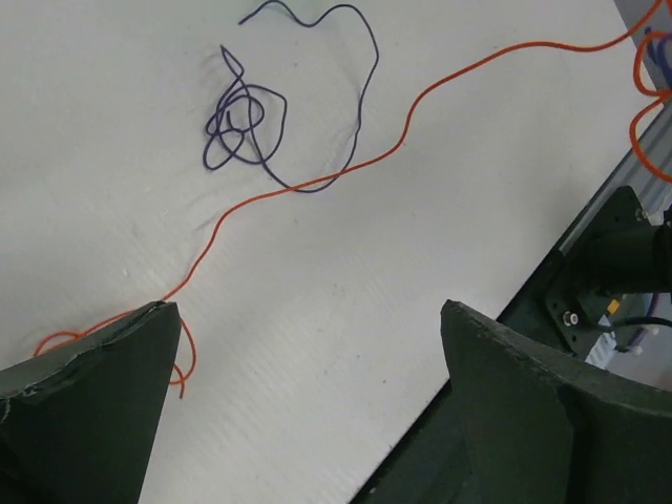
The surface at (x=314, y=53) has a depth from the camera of 13.0 in.
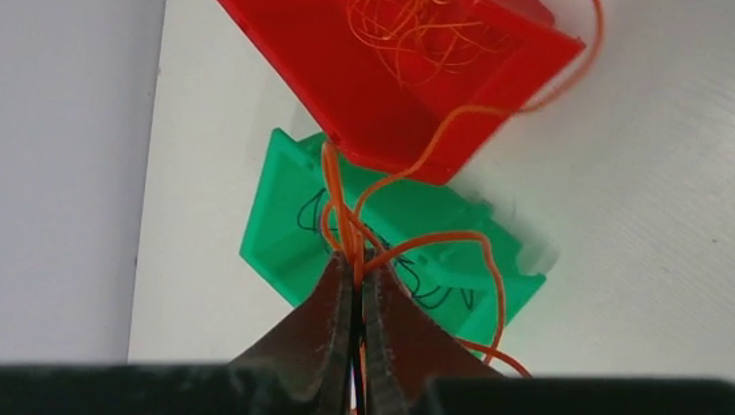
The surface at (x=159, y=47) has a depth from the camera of 21.8 in.
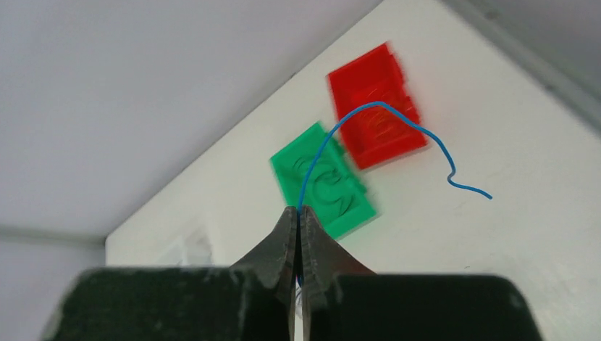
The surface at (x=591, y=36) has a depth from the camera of 15.8 in.
